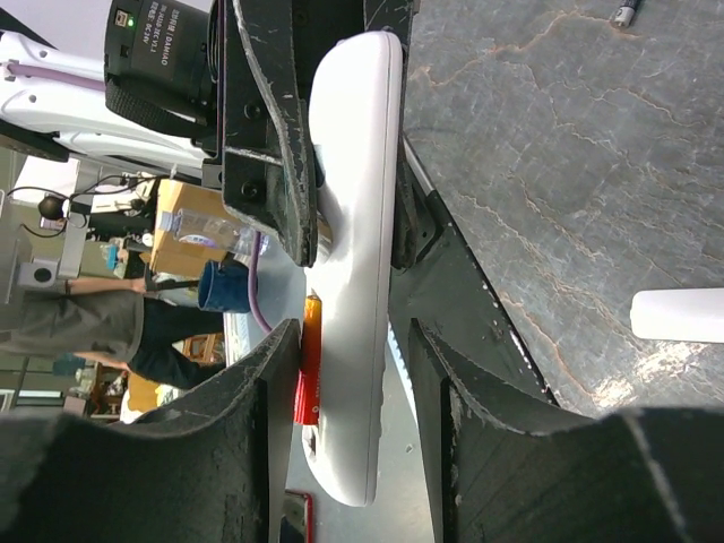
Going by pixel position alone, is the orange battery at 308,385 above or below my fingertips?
below
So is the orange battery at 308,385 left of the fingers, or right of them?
left
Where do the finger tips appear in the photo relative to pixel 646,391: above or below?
above
